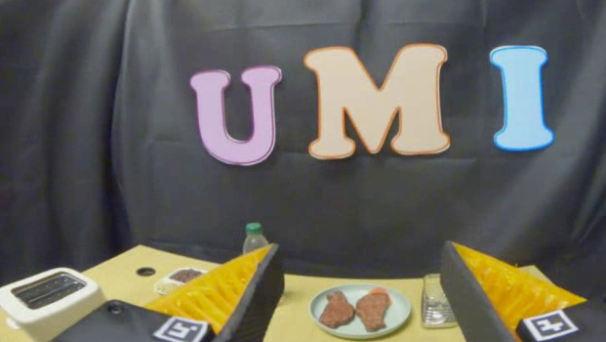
| the green-capped bottle located at (254, 237)–the pale round plate located at (359, 310) distance | 26.0 cm |
| the spot at pixel (279, 331) to the spot at pixel (280, 100) straight line | 60.9 cm |
| the spot at pixel (280, 100) depth from viewpoint | 79.2 cm |
| more distant: the pale round plate located at (359, 310) or the spot at pixel (502, 206) | the spot at pixel (502, 206) |
| the green-capped bottle located at (254, 237) distance from viewpoint | 60.0 cm |
| the spot at pixel (470, 67) minus the spot at pixel (279, 331) depth | 9.7 cm |
| direct distance the spot at pixel (112, 129)–the spot at pixel (502, 206) | 120.2 cm |
| the spot at pixel (470, 67) → the spot at pixel (173, 274) length | 91.2 cm |
